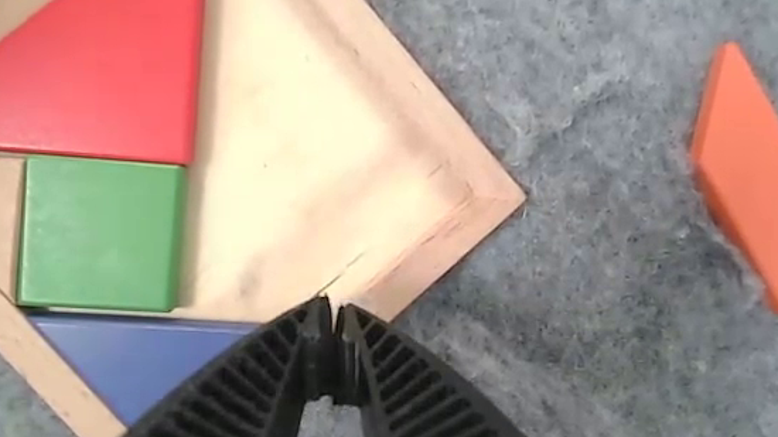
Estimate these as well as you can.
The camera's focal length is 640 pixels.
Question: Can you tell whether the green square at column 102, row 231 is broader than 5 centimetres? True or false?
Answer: false

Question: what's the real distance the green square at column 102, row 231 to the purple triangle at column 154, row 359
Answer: Best guess: 3.4 centimetres.

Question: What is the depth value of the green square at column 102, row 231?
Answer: Estimated at 15.6 centimetres.

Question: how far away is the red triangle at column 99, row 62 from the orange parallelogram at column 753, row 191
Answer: Around 17.4 centimetres.

